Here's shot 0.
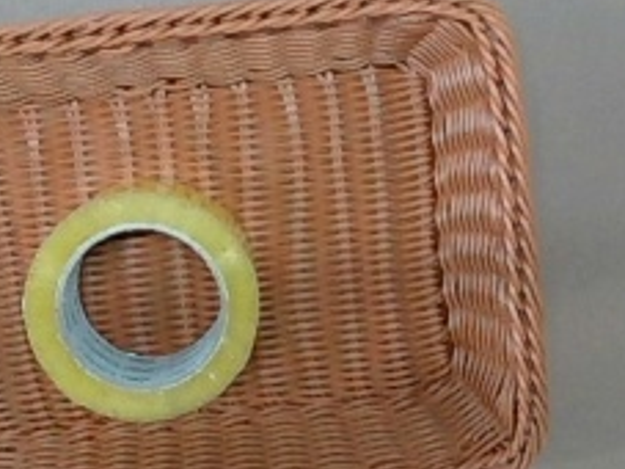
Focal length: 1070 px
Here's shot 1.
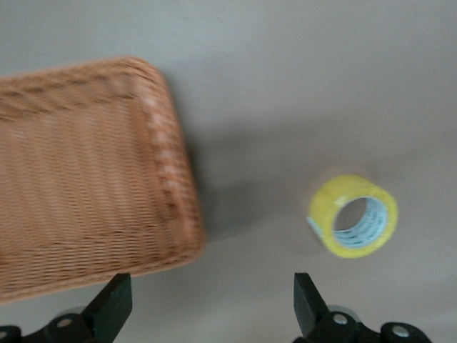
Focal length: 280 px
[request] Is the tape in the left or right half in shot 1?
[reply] Right.
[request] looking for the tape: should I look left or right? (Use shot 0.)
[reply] Left.
